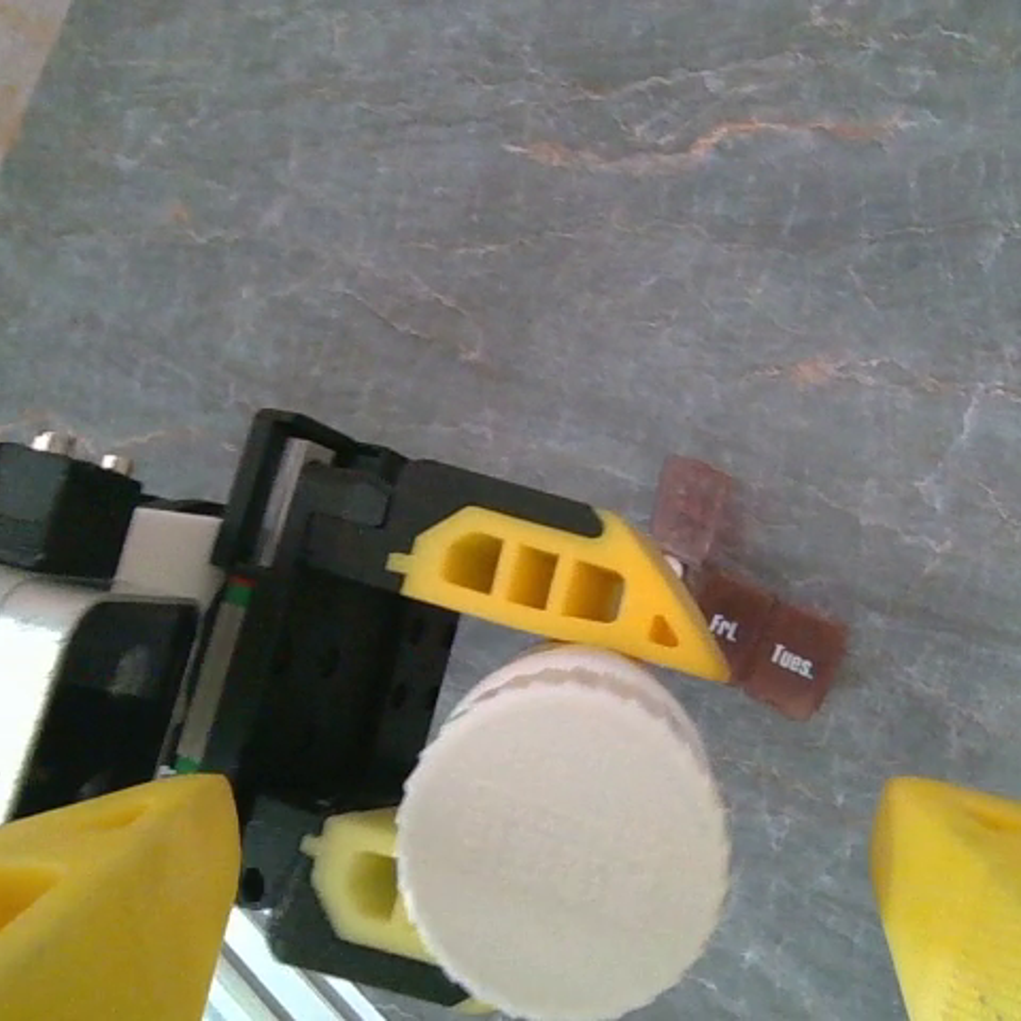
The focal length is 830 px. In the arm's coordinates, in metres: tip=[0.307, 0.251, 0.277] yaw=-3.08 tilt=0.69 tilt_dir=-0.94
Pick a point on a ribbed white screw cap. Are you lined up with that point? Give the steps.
Ribbed white screw cap: at (562, 828)
Spot straight below the gripper: (572, 806)
Error right in the image ≈ -0.001 m
Error up in the image ≈ -0.002 m
Image right, in the arm's axes = (cos(yaw), sin(yaw)) = (cos(-3.08), sin(-3.08)) = (-0.998, -0.062)
Image up, in the arm's axes = (-sin(yaw), cos(yaw)) = (0.062, -0.998)
Move = error right × image right + error up × image up = -0.001 × (-0.998, -0.062) + (-0.002) × (0.062, -0.998) = (0.001, 0.002) m
Goal = tip + move = (0.307, 0.251) + (0.001, 0.002) = (0.308, 0.253) m
Distance to move = √(0.001² + 0.002²) = 0.002 m
Lined up (within 0.02 m)? 0.002 < 0.02, so yes
